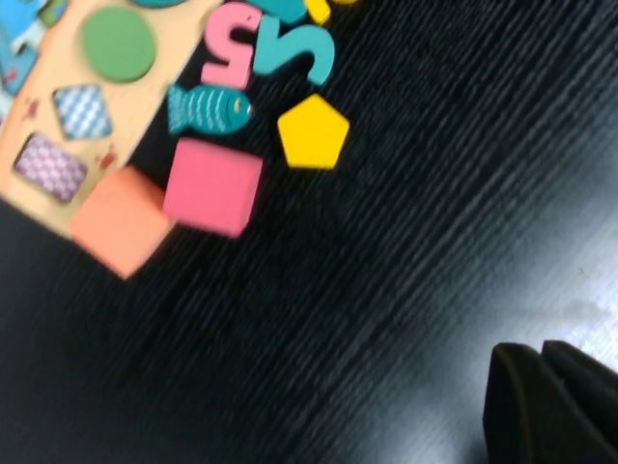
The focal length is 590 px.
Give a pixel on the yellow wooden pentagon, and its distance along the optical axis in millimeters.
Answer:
[313,131], 273 millimeters

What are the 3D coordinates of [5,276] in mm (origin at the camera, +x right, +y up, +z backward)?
(-153, -19, -296)

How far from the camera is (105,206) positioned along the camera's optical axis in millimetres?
280

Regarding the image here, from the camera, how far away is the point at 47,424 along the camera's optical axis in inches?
12.02

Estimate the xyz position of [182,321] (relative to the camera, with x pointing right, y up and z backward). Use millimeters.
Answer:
(-63, -41, -290)

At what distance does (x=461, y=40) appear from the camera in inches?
10.53

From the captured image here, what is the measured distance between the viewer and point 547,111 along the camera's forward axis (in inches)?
10.66

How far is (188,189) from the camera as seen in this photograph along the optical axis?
10.76 inches

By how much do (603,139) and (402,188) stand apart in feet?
0.307

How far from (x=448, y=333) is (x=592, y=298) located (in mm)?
70

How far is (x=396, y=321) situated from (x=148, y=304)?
122 millimetres

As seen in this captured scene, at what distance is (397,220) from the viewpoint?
0.279 m

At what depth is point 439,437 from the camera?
0.966ft

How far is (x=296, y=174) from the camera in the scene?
0.278 meters

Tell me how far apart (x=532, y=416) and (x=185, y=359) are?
9.05 inches
